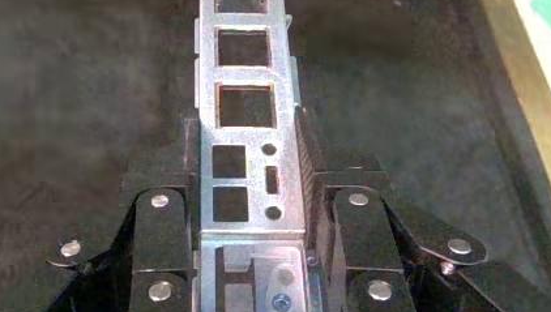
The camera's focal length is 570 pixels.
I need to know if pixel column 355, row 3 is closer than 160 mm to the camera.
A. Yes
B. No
B.
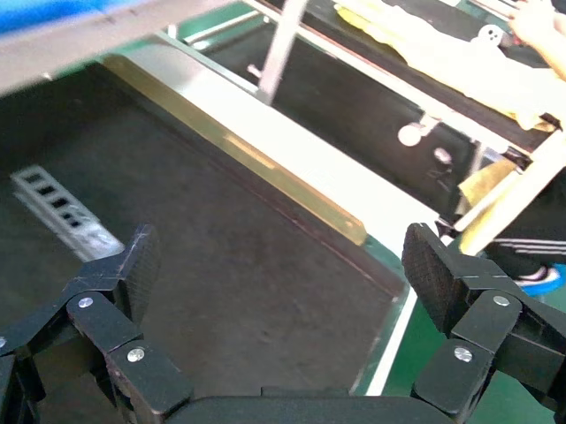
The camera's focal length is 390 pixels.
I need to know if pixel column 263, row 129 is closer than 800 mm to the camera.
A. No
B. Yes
B.
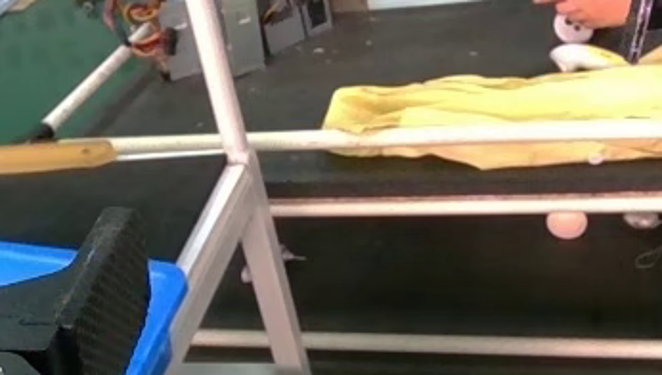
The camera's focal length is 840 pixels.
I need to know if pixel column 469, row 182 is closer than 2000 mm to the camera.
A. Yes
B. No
A.
